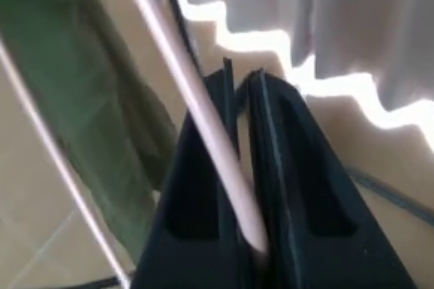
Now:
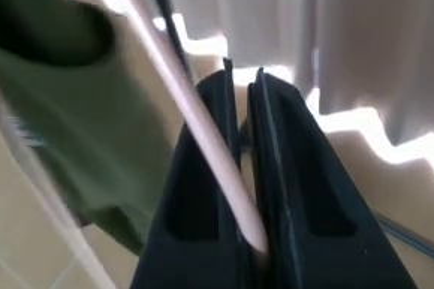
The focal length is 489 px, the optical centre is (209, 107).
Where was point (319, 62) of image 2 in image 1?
[316, 26]
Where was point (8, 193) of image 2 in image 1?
[9, 150]
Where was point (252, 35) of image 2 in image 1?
[250, 0]
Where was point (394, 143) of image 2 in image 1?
[386, 108]
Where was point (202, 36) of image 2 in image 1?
[201, 1]
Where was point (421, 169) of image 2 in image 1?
[411, 135]
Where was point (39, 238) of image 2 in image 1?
[39, 194]
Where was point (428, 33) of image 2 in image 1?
out of view
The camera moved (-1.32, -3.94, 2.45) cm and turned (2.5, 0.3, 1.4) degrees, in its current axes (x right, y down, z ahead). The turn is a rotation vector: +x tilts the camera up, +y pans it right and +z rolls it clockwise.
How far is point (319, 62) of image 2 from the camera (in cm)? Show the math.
In image 1: (316, 26)
Lens distortion: small
Without the rotation = (316, 26) rotated by (-2.5, -0.3, -1.4) degrees = (311, 45)
Parallax in y = 45 - 62 = -17 px
Pixels from centre = 45 - 107 = -62 px
Depth = (focal length × move down - pixels from centre × move ahead) / parallax = (489 × (-3.94) - (-62) × 2.45) / (-17) = (-1926.66 - (-151.9)) / (-17) = -1774.76 / (-17) = 104.4 cm
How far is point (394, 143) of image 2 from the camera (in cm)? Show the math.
In image 1: (386, 108)
Lens distortion: small
Without the rotation = (386, 108) rotated by (-2.5, -0.3, -1.4) degrees = (383, 125)
Parallax in y = 125 - 143 = -18 px
Pixels from centre = 125 - 107 = 18 px
Depth = (focal length × move down - pixels from centre × move ahead) / parallax = (489 × (-3.94) - 18 × 2.45) / (-18) = (-1926.66 - 44.1) / (-18) = -1970.76 / (-18) = 109.5 cm
